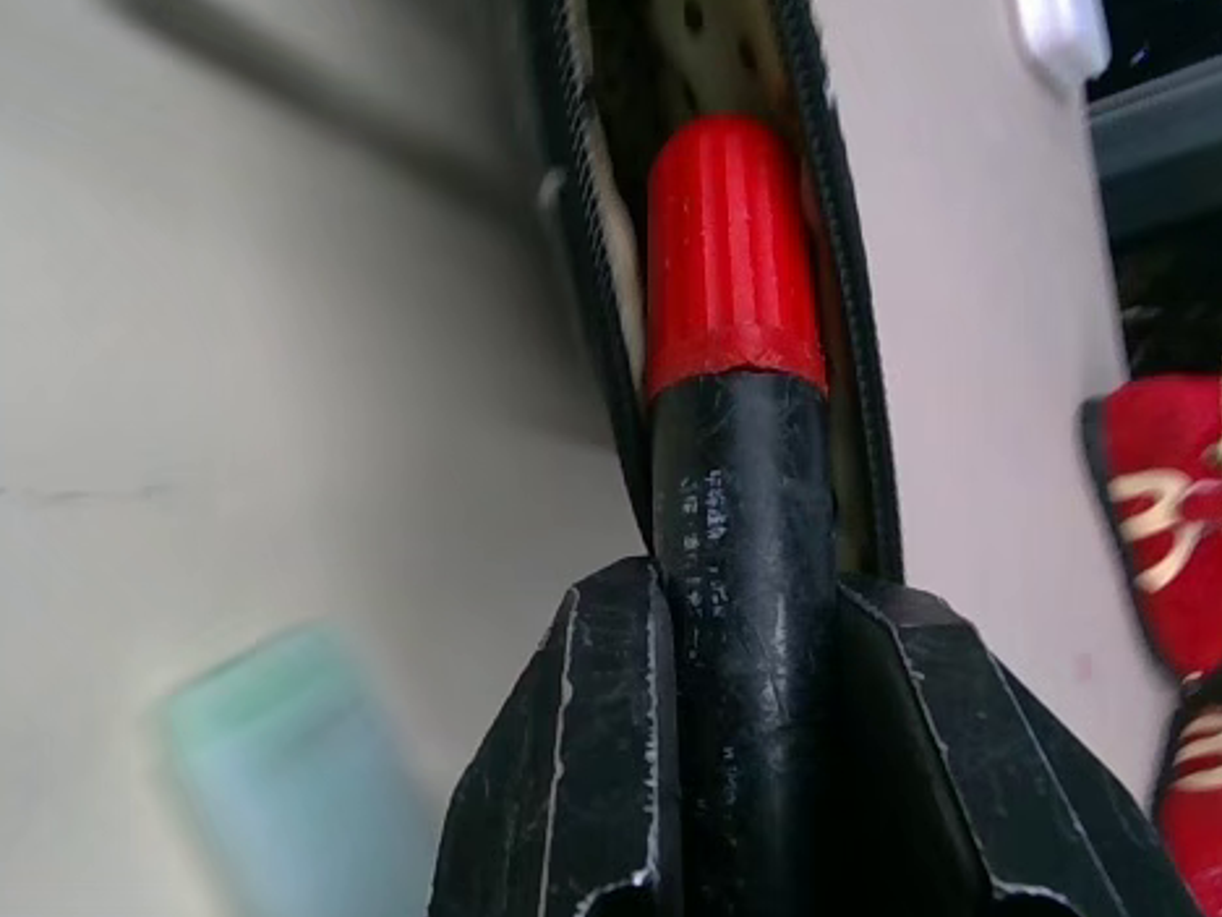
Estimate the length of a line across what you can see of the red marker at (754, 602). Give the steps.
Real size ≈ 1.4 cm
Edges: (671, 607), (835, 598)
Size in pixels = √((835 - 671)² + (607 - 598)²) = 164 px
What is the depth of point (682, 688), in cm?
8.4
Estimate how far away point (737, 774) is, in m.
0.079
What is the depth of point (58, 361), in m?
0.122
